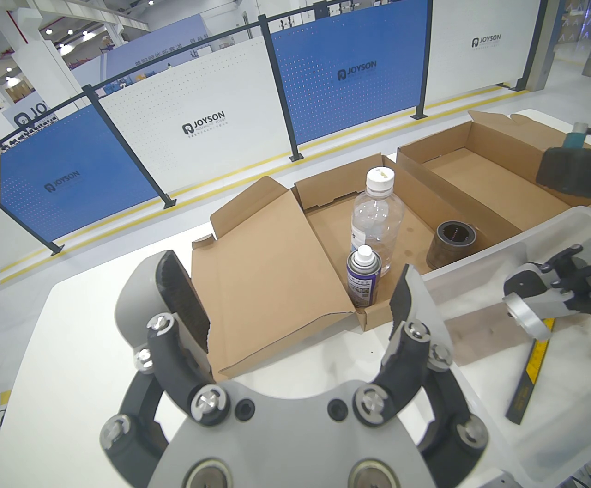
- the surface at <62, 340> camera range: 44 cm
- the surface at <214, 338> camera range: 36 cm
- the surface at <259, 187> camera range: 47 cm
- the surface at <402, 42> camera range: 187 cm
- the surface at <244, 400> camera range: 6 cm
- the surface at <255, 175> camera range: 231 cm
